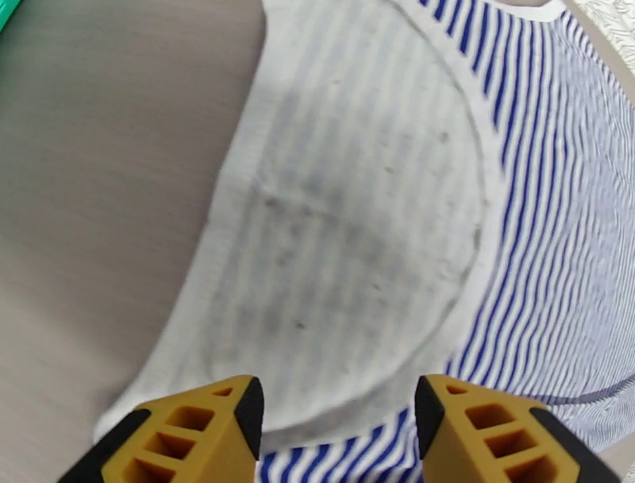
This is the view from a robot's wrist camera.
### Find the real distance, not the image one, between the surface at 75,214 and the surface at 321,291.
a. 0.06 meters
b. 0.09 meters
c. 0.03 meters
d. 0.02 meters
b. 0.09 meters

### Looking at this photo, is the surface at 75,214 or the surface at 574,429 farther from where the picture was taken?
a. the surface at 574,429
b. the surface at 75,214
a. the surface at 574,429

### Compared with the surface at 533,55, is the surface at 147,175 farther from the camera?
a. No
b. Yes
a. No

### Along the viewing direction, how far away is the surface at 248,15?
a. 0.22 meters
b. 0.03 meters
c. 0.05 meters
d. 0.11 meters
d. 0.11 meters

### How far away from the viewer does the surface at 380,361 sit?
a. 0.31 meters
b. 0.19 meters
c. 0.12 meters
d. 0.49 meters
c. 0.12 meters

